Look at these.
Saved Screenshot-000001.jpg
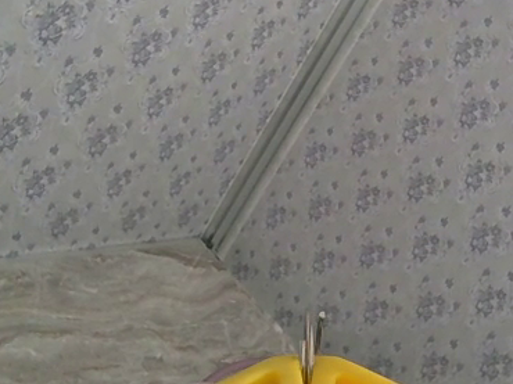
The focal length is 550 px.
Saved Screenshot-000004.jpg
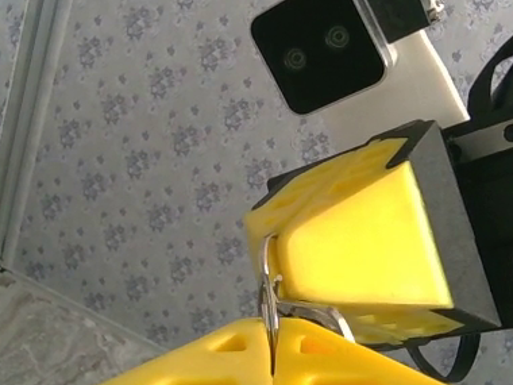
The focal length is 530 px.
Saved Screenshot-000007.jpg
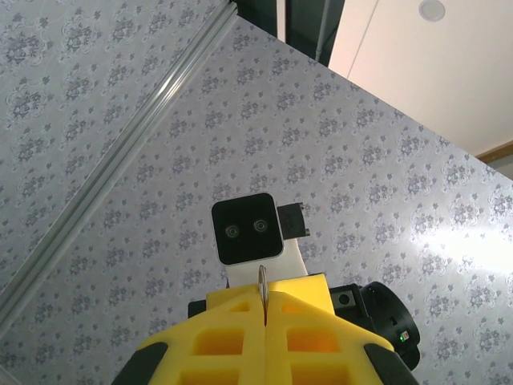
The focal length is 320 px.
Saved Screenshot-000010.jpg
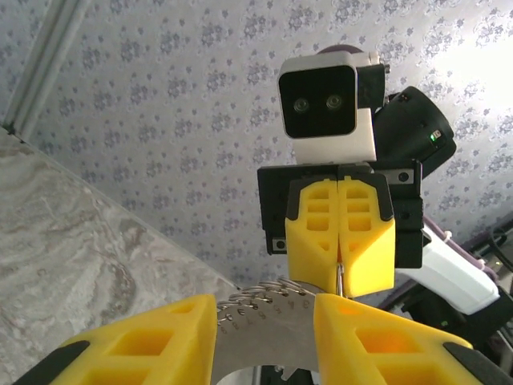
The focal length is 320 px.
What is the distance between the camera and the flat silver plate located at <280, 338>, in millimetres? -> 118 millimeters.
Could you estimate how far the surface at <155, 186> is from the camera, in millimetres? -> 772 millimeters.
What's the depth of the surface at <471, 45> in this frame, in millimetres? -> 584 millimeters.
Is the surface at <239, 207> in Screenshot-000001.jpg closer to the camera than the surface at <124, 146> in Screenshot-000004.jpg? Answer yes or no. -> No.
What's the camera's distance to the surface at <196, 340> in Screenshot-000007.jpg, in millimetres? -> 68 millimeters.
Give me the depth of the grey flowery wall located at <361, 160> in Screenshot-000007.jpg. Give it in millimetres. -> 703 millimeters.
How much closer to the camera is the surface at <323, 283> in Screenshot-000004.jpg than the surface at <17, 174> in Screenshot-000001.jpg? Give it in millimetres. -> 521 millimeters.
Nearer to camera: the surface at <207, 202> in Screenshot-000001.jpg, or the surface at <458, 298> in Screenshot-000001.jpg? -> The surface at <458, 298> in Screenshot-000001.jpg.
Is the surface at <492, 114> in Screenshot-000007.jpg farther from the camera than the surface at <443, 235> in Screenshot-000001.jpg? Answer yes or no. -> Yes.
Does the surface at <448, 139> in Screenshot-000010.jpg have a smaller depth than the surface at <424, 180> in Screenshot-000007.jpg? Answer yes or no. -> Yes.
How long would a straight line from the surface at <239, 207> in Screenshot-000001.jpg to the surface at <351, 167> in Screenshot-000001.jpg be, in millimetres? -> 221 millimeters.
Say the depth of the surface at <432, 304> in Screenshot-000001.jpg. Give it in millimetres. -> 773 millimeters.
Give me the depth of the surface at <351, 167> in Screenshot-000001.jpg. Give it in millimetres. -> 850 millimeters.
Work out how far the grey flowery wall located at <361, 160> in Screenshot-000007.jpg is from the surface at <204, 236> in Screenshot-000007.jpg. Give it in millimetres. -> 389 millimeters.
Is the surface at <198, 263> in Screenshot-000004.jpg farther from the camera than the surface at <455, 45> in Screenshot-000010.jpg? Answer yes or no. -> Yes.
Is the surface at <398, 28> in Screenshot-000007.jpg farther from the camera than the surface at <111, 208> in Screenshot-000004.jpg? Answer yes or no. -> Yes.
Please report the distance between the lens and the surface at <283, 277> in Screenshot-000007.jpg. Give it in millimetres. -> 193 millimeters.
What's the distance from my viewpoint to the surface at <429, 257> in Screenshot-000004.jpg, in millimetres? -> 120 millimeters.
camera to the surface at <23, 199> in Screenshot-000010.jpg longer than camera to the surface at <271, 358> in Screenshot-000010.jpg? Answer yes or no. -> Yes.
